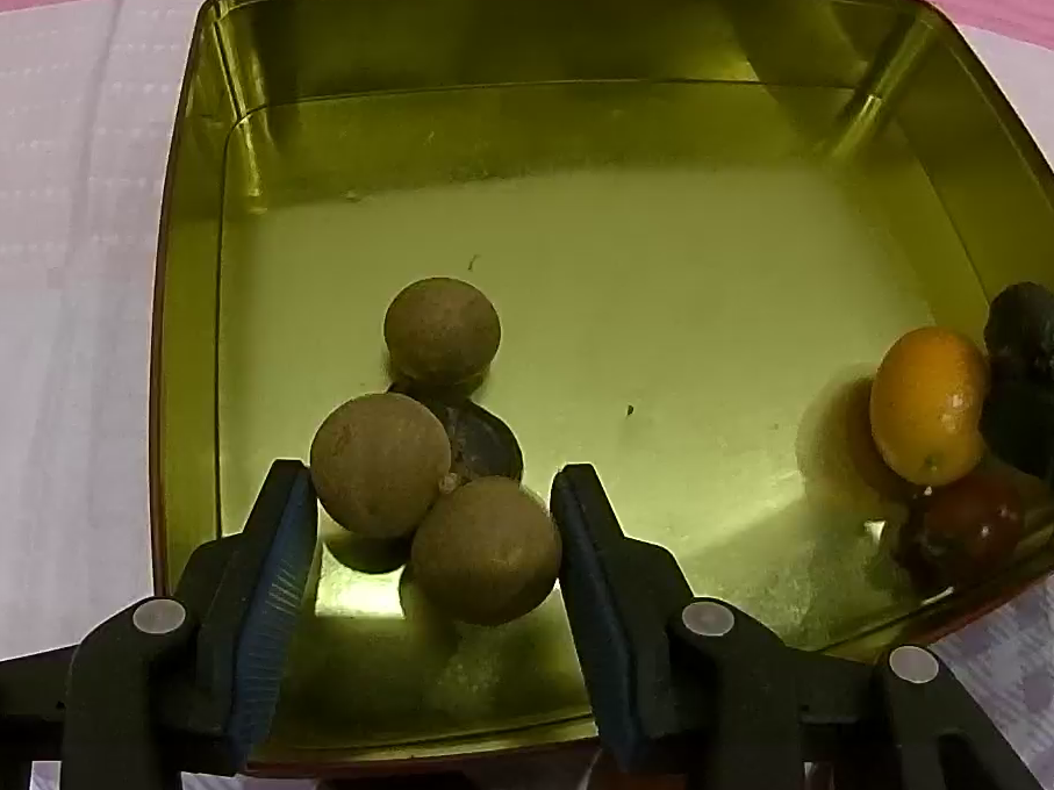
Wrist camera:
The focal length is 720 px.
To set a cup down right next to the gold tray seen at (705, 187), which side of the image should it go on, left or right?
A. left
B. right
B
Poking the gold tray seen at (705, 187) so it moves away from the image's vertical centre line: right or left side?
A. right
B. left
B
